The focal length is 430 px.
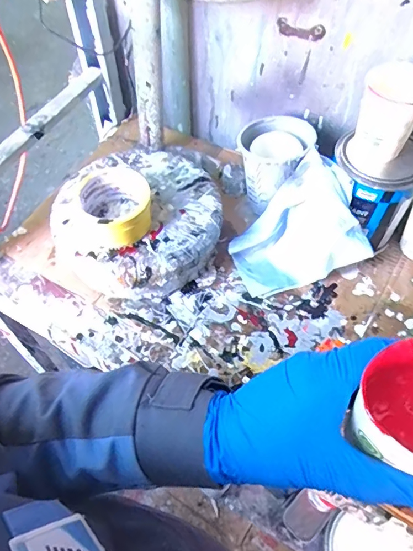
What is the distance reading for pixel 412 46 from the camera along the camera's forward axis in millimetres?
493

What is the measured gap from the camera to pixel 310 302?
0.57m

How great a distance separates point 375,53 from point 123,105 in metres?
0.41

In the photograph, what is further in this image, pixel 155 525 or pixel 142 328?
pixel 142 328

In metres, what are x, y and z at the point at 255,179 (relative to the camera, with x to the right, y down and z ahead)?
(0.066, -0.130, 0.599)

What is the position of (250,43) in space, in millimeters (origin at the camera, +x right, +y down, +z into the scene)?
(57, -302, 575)

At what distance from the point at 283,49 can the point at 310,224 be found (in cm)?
22.4

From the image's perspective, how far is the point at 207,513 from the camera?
3.952 ft

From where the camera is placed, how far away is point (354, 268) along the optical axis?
0.60 m

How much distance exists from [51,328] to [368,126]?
454 mm

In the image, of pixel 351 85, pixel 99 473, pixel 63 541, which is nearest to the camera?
pixel 63 541

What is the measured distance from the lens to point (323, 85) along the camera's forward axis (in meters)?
0.57

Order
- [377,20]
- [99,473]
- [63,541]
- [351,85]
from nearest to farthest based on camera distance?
1. [63,541]
2. [99,473]
3. [377,20]
4. [351,85]

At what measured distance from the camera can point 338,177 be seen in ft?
1.74

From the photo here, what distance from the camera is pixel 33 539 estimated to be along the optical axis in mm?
208

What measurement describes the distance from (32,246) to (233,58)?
388 millimetres

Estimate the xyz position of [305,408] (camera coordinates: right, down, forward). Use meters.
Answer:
(0.057, 0.077, 0.254)

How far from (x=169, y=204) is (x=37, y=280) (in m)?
0.22

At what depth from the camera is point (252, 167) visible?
0.59m

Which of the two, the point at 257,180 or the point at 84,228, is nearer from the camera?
the point at 84,228

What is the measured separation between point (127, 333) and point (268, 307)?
18.5 centimetres

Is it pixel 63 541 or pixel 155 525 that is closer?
pixel 63 541

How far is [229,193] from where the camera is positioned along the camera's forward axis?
679 mm
